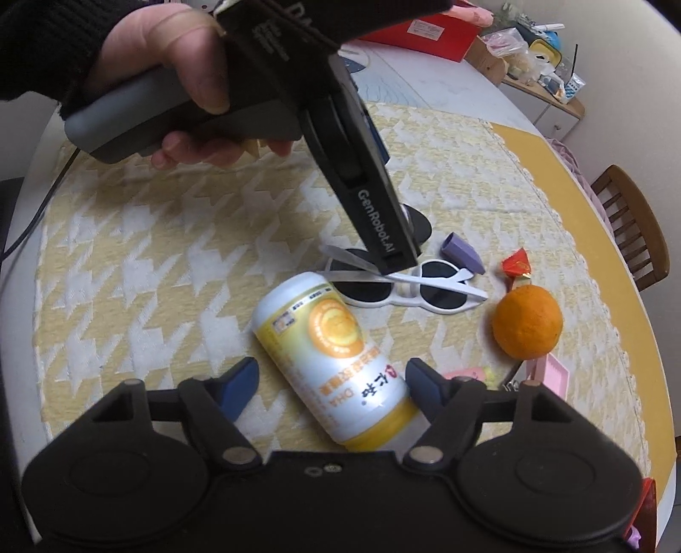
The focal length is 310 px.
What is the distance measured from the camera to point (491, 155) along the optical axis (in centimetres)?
34.1

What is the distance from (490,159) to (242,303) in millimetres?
339

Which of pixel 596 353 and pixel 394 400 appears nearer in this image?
pixel 394 400

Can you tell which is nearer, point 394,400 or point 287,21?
point 287,21

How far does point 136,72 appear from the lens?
10.3 centimetres

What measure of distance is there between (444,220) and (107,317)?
26.0 cm

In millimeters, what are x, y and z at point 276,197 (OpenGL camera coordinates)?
(-41, 66, -217)

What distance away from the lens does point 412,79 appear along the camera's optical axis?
39.4 cm

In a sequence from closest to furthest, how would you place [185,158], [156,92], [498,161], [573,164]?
1. [156,92]
2. [185,158]
3. [498,161]
4. [573,164]

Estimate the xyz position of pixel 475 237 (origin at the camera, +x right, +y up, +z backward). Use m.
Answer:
(0.125, 0.047, -0.258)

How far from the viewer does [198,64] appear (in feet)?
0.310

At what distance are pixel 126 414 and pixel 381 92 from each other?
0.412 m

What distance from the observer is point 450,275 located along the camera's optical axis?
0.724 feet

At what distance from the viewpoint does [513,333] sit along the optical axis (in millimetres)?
186

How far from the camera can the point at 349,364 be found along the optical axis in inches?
5.06

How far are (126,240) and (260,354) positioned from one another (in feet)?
0.379

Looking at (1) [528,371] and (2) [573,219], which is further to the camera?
(2) [573,219]

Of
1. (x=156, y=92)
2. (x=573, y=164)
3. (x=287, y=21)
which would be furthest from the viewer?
(x=573, y=164)

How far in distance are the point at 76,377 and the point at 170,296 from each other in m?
0.077

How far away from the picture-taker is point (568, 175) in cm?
41.7

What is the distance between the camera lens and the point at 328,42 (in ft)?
0.284

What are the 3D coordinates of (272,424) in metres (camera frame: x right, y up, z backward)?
(-0.032, -0.070, -0.153)

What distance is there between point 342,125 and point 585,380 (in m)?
0.311
